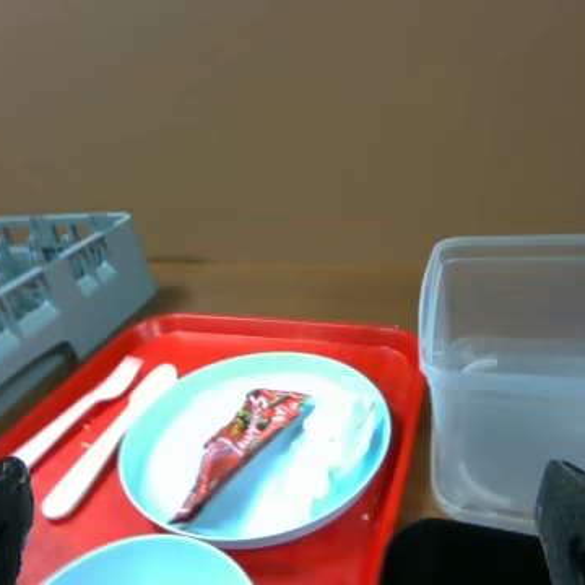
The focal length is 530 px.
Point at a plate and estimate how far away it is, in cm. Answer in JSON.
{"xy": [247, 519], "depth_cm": 31.3}
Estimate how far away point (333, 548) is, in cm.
29.0
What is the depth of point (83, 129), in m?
0.686
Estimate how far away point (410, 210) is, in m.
0.596
